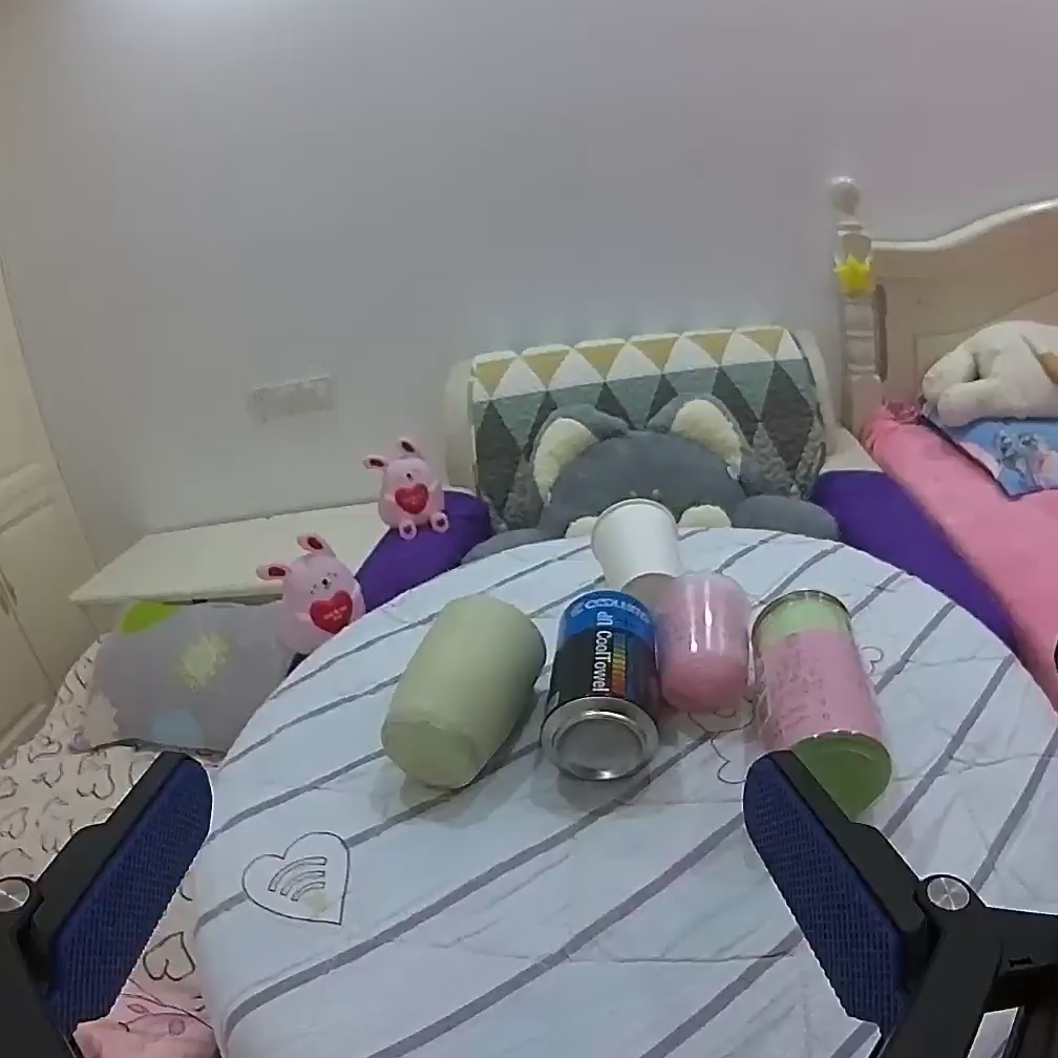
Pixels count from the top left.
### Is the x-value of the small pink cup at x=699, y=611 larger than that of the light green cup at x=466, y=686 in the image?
Yes

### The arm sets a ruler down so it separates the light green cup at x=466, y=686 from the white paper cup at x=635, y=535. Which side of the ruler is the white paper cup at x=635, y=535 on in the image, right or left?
Right

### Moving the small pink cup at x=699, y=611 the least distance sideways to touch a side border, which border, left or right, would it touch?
Right

